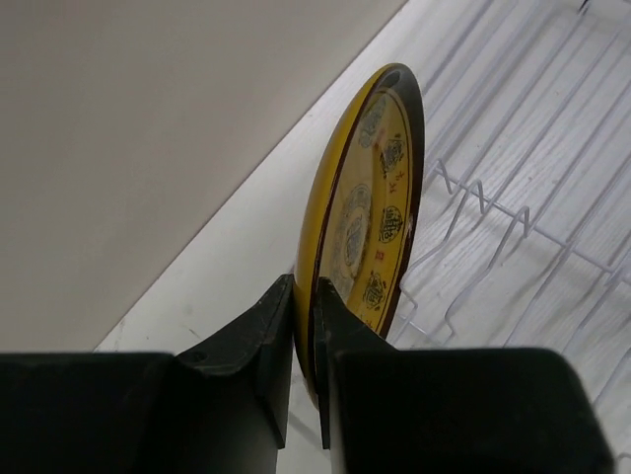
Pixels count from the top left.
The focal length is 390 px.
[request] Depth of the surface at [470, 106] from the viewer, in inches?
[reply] Estimated at 12.7 in.
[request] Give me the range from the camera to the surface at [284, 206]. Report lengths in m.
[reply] Its depth is about 0.345 m.
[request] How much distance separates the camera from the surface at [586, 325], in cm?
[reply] Roughly 27.3 cm from the viewpoint.
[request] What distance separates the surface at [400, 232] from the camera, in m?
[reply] 0.225 m from the camera.
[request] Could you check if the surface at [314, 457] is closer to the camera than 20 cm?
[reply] nope
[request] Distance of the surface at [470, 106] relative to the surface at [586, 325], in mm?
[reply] Just about 192 mm.
